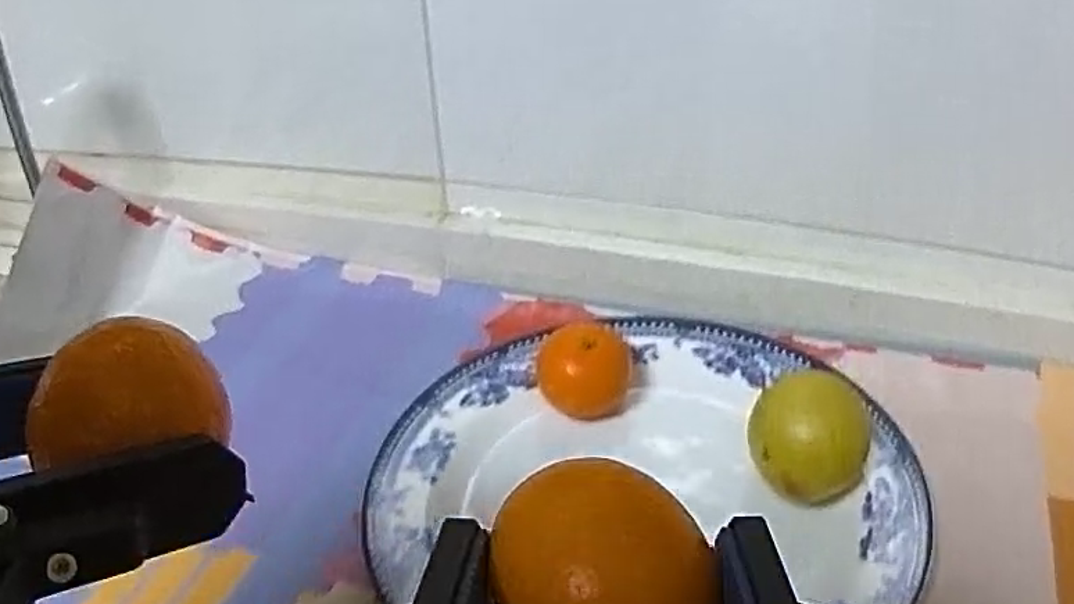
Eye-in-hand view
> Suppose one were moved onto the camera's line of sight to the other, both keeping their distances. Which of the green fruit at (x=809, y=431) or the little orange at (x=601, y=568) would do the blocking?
The little orange.
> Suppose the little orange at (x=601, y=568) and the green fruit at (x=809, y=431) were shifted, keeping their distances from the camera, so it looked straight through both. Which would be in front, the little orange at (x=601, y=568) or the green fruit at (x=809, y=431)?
The little orange.
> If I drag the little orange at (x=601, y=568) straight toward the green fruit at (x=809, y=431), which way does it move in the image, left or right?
Right.
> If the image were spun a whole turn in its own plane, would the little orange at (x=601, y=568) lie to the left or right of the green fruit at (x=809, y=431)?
Left.
